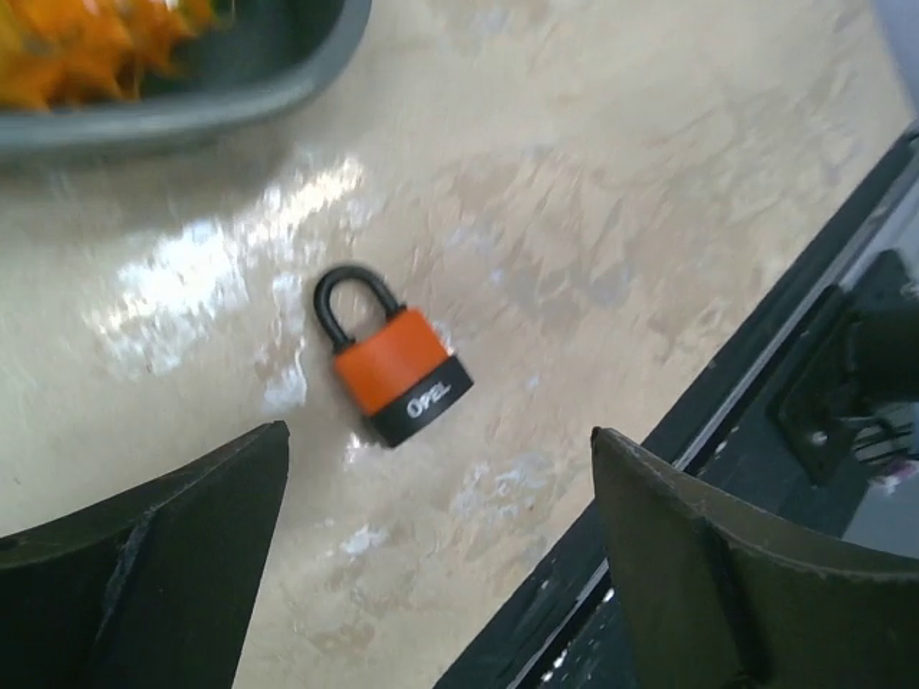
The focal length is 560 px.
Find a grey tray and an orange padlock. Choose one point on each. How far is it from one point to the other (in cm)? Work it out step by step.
Grey tray: at (285, 49), depth ≈ 21.7 cm
Orange padlock: at (399, 373), depth ≈ 22.0 cm
Offset across the image ≈ 13.5 cm
Depth offset = 22.0 - 21.7 = 0.3 cm
Total distance = √(offset across the image² + depth offset²) = √(13.5² + 0.3²) = 13.5 cm
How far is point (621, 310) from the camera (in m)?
0.305
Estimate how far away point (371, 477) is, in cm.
23.4
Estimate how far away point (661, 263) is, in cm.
32.3
